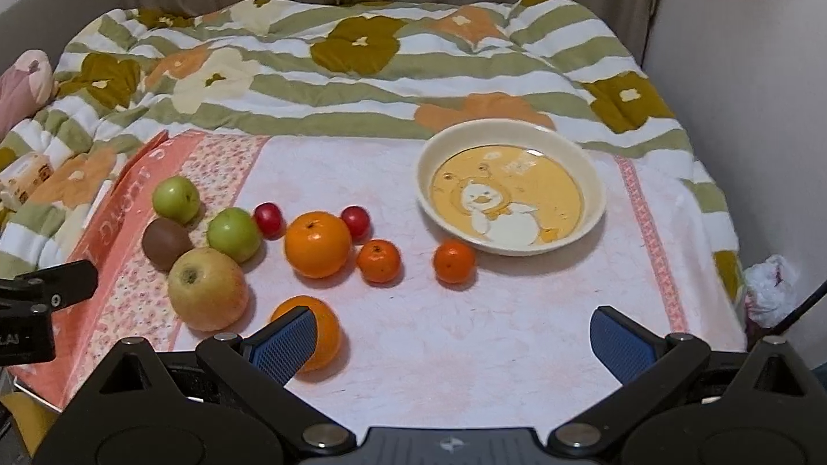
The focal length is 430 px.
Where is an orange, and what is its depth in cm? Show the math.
Pixel: (317, 240)
Edge pixels: (317, 211), (317, 278)
Span in pixels = 278 − 211 = 67 px
Physical span ≈ 5.9 cm
Distance from the camera = focal length × physical span / span in pixels = 430 × 5.9 / 67 = 37.9 cm
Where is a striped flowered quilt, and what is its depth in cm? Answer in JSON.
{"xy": [259, 65], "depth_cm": 99.7}
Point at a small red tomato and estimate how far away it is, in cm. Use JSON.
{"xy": [269, 219], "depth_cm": 40.0}
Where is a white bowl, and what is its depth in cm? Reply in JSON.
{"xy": [474, 133], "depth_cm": 50.1}
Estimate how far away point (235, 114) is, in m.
0.882
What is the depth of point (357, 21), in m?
1.115
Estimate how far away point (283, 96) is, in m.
0.923
